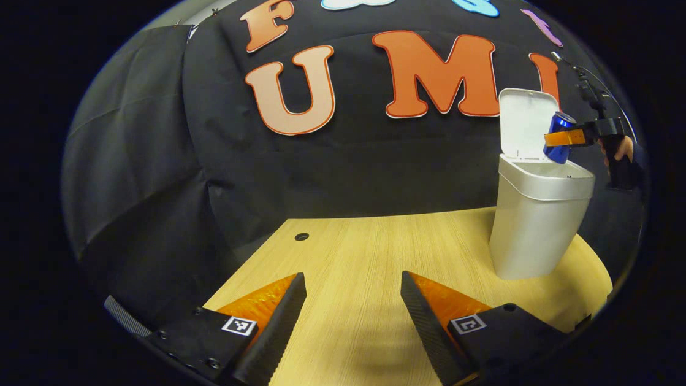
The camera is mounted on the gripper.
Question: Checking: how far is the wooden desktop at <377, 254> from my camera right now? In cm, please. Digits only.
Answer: 52.4

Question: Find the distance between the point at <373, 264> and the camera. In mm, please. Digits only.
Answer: 491

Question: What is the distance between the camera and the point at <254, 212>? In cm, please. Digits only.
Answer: 68.9

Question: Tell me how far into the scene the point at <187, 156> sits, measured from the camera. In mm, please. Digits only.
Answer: 470

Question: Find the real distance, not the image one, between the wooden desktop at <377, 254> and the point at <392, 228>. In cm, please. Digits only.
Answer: 13.8

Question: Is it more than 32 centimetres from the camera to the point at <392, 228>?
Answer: Yes

